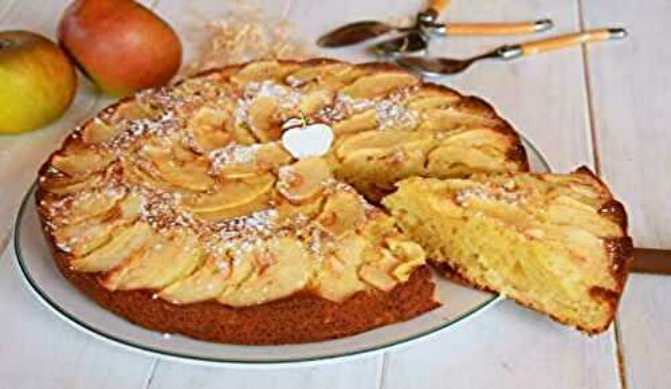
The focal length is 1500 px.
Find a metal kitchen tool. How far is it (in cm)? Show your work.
Position in the image: (506, 52)
Edge pixels: (401, 66), (624, 31)
Size in the image = sqrt((624 - 401)**2 + (66 - 31)**2) = 226 px
Physical size ~ 14.8 cm
Distance = focal length * physical size / size in the image = 1500 * 14.8 / 226 = 98.2 cm
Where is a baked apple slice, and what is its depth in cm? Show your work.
Position in the image: (157, 263)
Edge pixels: (104, 286), (200, 244)
Size in the image = sqrt((200 - 104)**2 + (286 - 244)**2) = 105 px
Physical size ~ 5.0 cm
Distance = focal length * physical size / size in the image = 1500 * 5.0 / 105 = 71.4 cm
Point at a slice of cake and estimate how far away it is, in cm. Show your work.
Position in the image: (526, 238)
Edge pixels: (387, 197), (626, 270)
Size in the image = sqrt((626 - 387)**2 + (270 - 197)**2) = 250 px
Physical size ~ 12.3 cm
Distance = focal length * physical size / size in the image = 1500 * 12.3 / 250 = 73.8 cm
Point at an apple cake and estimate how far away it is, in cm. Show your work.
Position in the image: (262, 204)
Edge pixels: (44, 232), (524, 152)
Size in the image = sqrt((524 - 44)**2 + (232 - 152)**2) = 487 px
Physical size ~ 24.6 cm
Distance = focal length * physical size / size in the image = 1500 * 24.6 / 487 = 75.8 cm
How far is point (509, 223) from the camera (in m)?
0.732
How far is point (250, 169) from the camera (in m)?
0.784
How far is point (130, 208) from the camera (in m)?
0.751
